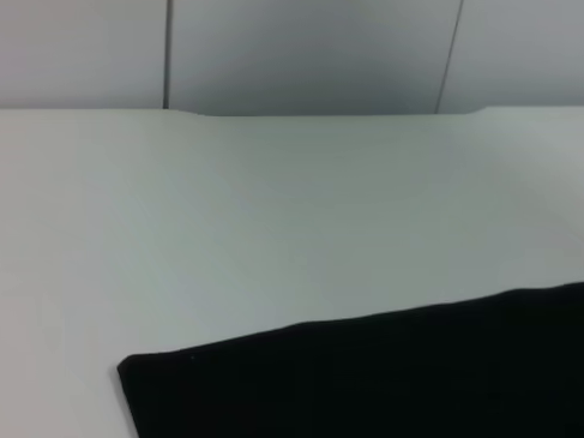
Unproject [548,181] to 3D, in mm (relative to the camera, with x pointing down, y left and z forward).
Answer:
(-35, -239, 705)

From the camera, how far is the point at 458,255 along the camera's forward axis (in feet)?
1.836

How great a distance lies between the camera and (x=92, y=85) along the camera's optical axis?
2.393 feet

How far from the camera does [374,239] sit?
1.866 ft

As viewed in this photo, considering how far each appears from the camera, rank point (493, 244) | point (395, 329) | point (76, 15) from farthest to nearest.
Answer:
point (76, 15)
point (493, 244)
point (395, 329)

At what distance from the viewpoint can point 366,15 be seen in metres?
0.797

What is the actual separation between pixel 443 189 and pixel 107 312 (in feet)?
1.125

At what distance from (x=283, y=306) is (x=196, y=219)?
0.419ft

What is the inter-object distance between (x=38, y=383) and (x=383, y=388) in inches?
7.43

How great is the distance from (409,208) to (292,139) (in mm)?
165

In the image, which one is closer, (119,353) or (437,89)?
(119,353)

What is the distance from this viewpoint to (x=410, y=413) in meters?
0.397

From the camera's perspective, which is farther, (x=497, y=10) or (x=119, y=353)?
(x=497, y=10)

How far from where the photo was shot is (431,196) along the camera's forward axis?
2.133 feet

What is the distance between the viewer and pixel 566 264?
0.566 meters

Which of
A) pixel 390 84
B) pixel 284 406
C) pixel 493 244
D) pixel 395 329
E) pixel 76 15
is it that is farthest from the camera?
pixel 390 84

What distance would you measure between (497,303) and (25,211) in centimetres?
34.9

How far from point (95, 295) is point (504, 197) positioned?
0.379 metres

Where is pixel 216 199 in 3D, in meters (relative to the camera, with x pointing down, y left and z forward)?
(-0.016, 0.062, 0.598)

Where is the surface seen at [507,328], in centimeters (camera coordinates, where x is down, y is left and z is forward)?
(7.0, -13.8, 47.9)

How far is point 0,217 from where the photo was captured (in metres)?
0.534

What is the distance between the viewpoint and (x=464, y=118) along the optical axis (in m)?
0.847
